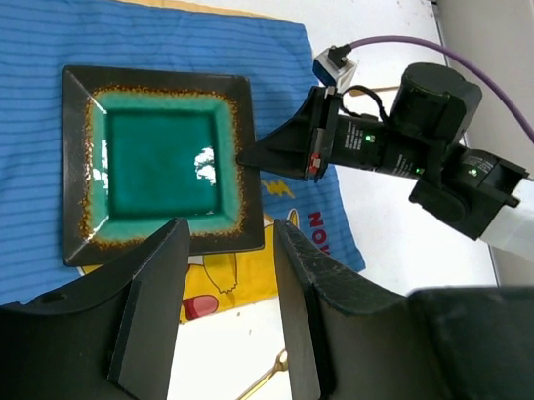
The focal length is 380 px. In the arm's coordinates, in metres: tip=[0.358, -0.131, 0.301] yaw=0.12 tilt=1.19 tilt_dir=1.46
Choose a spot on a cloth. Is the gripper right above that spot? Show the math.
Cloth: pixel (3, 39)
Where the gripper would land: (104, 257)
Offset right in the picture ≈ -0.114 m
Offset up in the picture ≈ 0.206 m
Picture right, in the arm's axes = (cos(yaw), sin(yaw)) = (cos(0.12), sin(0.12)) = (0.993, 0.120)
Picture up, in the arm's axes = (-sin(yaw), cos(yaw)) = (-0.120, 0.993)
Move = offset right · picture right + offset up · picture up = -0.114 · (0.993, 0.120) + 0.206 · (-0.120, 0.993) = (-0.138, 0.191) m
Goal = tip + move = (0.358, -0.131) + (-0.138, 0.191) = (0.220, 0.060) m
Length of the move = √((-0.138)² + 0.191²) = 0.236 m
Lined up (within 0.02 m)? 0.236 ≥ 0.02, so no
